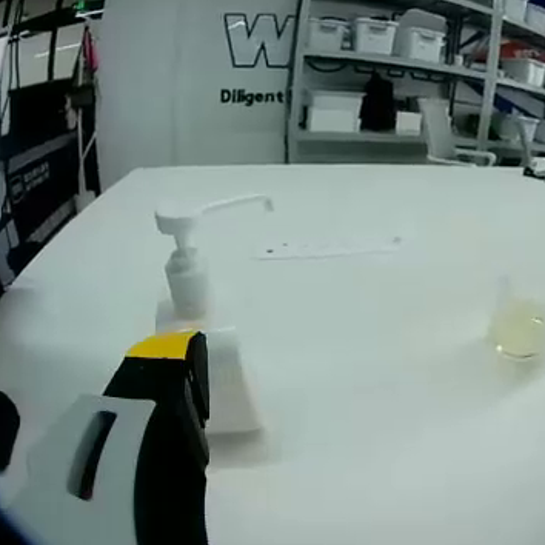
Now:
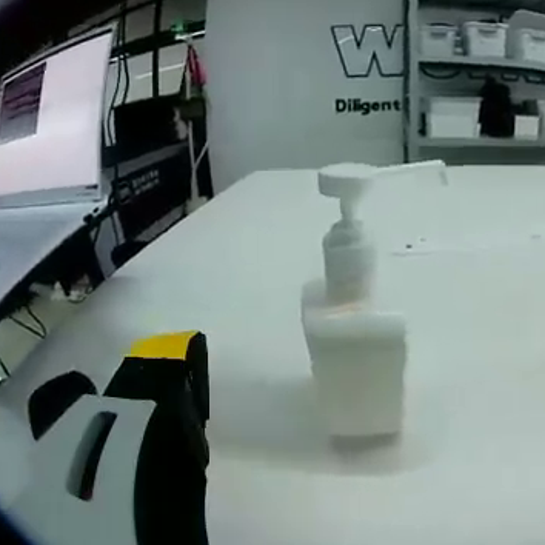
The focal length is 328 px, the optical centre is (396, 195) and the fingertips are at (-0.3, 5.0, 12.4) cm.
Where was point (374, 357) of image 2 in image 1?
[217, 367]
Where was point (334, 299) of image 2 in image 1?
[181, 317]
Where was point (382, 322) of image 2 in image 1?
[220, 337]
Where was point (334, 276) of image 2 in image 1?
[177, 298]
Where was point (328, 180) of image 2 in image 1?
[163, 220]
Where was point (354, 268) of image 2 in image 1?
[190, 293]
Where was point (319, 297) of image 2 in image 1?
[170, 315]
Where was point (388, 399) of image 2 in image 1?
[239, 402]
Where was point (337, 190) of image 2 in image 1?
[170, 228]
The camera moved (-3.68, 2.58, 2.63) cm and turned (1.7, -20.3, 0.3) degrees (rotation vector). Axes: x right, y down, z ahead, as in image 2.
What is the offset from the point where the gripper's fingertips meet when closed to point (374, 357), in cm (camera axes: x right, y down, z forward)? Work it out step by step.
Same point in image 1: (217, 367)
Lens distortion: too large to triangulate
Estimated depth ≈ 16.2 cm
Right of the camera ≈ -1.2 cm
Down from the camera ≈ 8.8 cm
From the fingertips = (right, down, depth) − fingertips = (-1.2, 8.8, 16.2) − (-0.3, 5.0, 12.4) = (-0.9, 3.8, 3.8) cm
Between the fingers? no
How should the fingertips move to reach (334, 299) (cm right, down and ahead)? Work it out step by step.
Same point in image 1: (181, 317)
Lens distortion: too large to triangulate
Estimated depth ≈ 17.3 cm
Right of the camera ≈ -3.4 cm
Down from the camera ≈ 5.8 cm
From the fingertips = (right, down, depth) − fingertips = (-3.4, 5.8, 17.3) − (-0.3, 5.0, 12.4) = (-3.1, 0.8, 4.9) cm
Between the fingers? no
